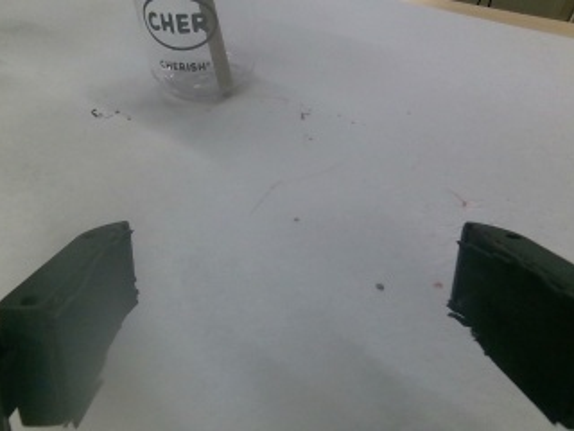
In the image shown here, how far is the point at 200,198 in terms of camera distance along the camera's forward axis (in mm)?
185

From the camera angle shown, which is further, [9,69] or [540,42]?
[540,42]

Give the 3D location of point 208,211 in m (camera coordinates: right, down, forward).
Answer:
(-0.036, -0.002, 0.178)

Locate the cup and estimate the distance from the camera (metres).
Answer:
(182, 54), 0.222 metres

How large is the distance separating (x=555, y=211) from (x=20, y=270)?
23.2 cm

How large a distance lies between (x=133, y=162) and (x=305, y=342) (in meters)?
0.13

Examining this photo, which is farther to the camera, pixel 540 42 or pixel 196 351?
pixel 540 42

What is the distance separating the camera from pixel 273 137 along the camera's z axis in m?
0.22

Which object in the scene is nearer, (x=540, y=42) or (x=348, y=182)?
(x=348, y=182)

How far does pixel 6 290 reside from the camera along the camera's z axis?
14.5 cm

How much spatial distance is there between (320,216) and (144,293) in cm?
8.2

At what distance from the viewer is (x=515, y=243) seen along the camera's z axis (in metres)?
0.09

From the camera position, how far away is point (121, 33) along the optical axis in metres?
0.33

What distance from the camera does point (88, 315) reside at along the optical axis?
0.227 ft

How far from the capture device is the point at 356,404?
12.1 centimetres

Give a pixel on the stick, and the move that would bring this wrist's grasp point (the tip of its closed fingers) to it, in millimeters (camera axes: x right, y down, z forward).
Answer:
(216,54), offset (-42, -101, 114)

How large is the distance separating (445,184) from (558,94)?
0.13m

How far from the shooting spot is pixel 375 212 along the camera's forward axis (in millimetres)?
179

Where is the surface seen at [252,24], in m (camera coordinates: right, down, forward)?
(-0.031, -0.169, 0.342)
